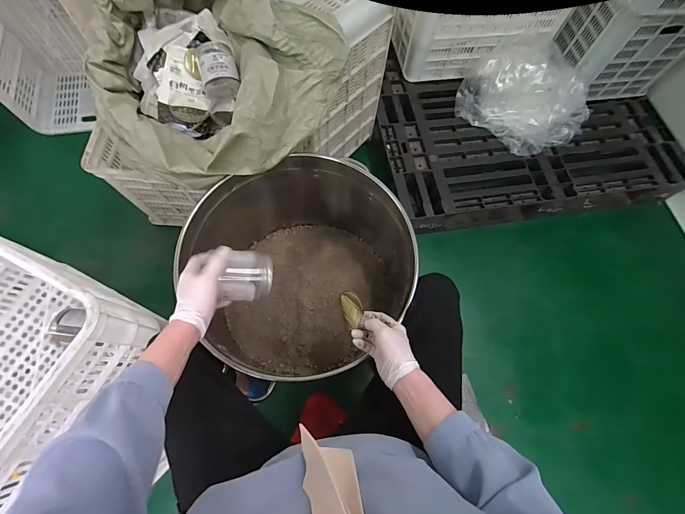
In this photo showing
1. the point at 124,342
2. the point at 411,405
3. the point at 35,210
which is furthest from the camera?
the point at 35,210

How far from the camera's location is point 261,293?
1.793ft

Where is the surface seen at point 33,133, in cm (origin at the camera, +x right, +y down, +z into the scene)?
(-123.1, -49.4, 129.8)

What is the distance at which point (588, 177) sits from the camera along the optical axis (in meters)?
1.156

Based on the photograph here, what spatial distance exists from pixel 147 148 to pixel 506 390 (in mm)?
1241

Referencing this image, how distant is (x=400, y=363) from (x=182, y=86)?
767 millimetres

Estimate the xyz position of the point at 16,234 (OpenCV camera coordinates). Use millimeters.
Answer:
(-1354, -94, 1354)

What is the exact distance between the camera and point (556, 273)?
1.233m

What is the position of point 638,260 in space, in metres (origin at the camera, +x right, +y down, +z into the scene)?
(1.122, 0.014, 1.235)

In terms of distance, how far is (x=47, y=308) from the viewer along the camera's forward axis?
78.4cm

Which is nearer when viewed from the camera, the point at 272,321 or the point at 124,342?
the point at 124,342

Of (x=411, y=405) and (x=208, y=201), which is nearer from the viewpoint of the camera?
(x=411, y=405)

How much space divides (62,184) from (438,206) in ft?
5.059

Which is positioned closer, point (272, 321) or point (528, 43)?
point (272, 321)

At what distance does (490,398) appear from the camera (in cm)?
111.7

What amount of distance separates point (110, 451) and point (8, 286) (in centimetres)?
69.3

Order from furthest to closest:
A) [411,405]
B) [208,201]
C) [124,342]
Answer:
[208,201], [124,342], [411,405]

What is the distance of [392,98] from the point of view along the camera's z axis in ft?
4.078

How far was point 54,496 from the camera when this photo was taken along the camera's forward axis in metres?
0.289

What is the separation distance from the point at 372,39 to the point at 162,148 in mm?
621

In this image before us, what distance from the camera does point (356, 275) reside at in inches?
35.90

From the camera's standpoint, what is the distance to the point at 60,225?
139.6 centimetres

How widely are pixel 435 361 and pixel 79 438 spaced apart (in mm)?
518
